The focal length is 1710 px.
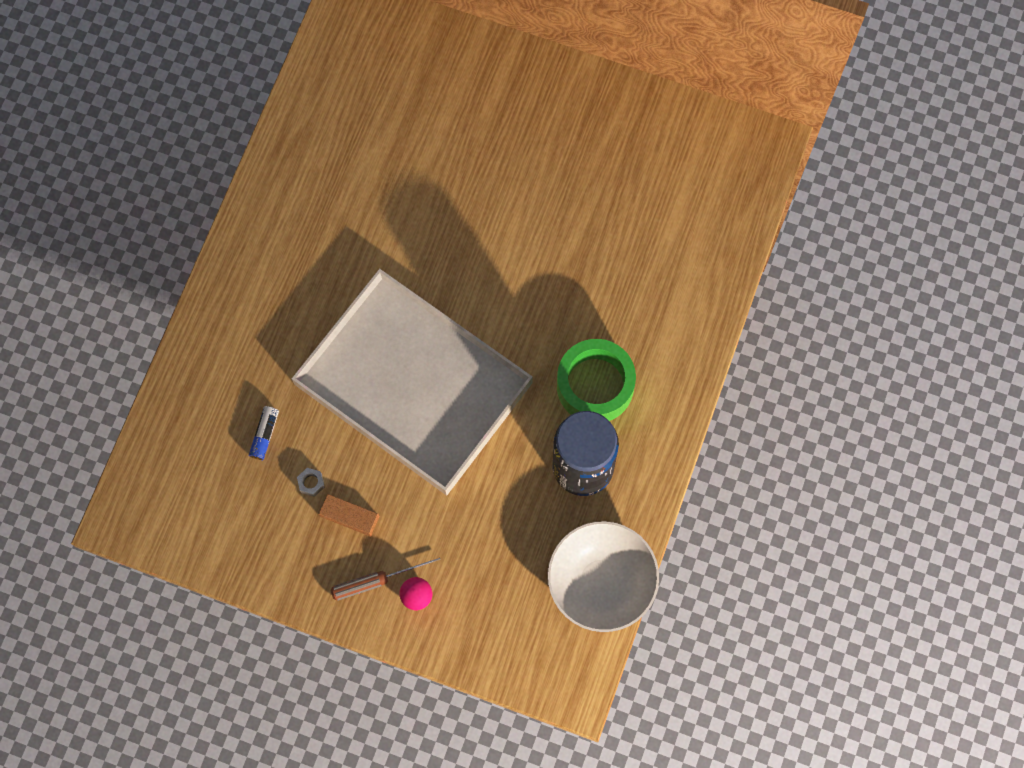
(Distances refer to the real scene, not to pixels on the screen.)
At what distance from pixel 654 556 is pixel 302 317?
582 millimetres

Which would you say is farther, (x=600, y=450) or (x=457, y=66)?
(x=457, y=66)

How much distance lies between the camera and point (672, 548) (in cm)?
286.3

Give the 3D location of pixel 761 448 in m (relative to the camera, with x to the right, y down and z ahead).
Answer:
(0.425, 0.110, 2.907)

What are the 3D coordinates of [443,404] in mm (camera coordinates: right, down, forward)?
(-92, 28, 2301)

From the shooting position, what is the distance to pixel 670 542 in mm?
2866

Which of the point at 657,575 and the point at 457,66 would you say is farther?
the point at 457,66

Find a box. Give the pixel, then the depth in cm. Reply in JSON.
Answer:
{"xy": [349, 515], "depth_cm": 224.3}

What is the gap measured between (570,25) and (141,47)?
106.6 cm

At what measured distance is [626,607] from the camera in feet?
7.270

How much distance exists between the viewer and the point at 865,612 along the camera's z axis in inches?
111.44

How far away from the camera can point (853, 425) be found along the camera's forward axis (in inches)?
114.79

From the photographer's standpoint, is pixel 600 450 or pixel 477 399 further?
pixel 477 399

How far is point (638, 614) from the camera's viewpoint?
86.09 inches

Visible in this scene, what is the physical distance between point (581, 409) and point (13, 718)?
118.1 cm

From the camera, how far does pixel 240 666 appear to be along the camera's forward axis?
9.248 feet

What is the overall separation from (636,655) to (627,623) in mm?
655

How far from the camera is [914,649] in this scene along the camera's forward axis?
9.230 feet
